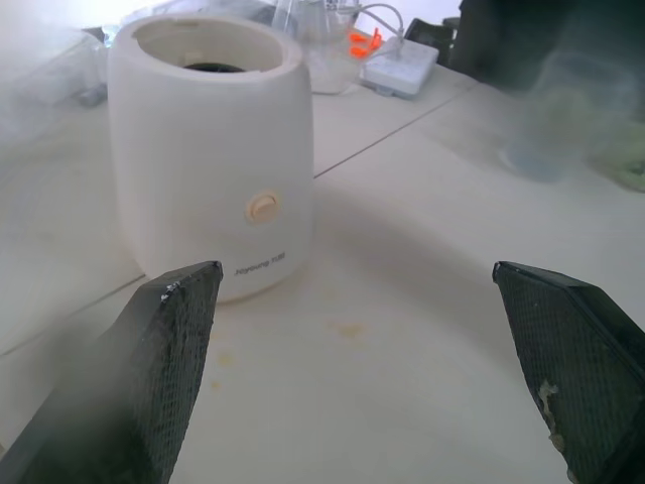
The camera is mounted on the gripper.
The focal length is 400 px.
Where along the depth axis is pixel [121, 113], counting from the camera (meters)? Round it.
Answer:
Looks like 0.21 m.
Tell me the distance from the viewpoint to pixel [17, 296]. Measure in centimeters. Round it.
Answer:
Around 25 cm.
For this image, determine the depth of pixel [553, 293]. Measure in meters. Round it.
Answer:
That's 0.08 m.
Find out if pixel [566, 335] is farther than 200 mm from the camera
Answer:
no
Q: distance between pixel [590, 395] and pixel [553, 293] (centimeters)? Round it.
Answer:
They're about 2 cm apart.
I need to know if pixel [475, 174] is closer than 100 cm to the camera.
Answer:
yes
